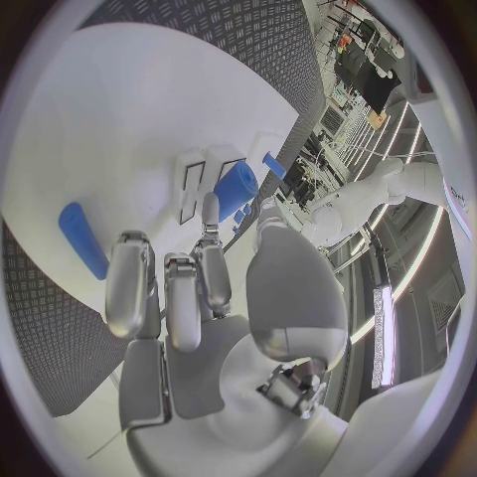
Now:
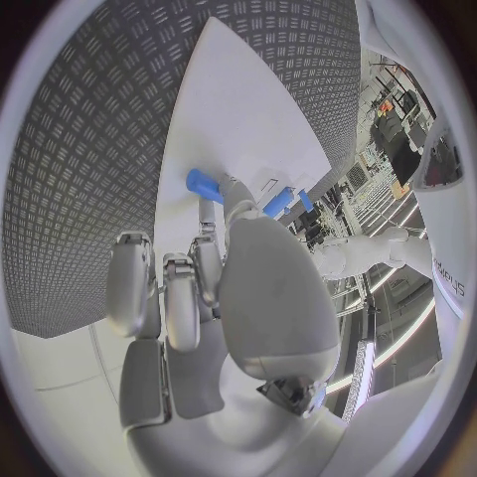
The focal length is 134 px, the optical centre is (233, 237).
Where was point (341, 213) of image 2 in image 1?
[324, 162]
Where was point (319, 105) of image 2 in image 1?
[228, 16]
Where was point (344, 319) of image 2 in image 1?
[353, 267]
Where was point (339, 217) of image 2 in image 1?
[323, 166]
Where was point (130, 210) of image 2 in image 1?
[48, 301]
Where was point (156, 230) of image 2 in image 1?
[87, 300]
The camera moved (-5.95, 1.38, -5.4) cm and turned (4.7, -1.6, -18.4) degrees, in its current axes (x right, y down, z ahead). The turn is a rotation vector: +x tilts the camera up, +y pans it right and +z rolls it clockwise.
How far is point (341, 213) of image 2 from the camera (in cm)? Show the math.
In image 1: (324, 162)
Lens distortion: too large to triangulate
Estimated depth ~ 64.9 cm
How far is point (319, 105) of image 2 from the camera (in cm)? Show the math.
In image 1: (228, 16)
Lens distortion: too large to triangulate
Estimated depth ~ 9.7 cm
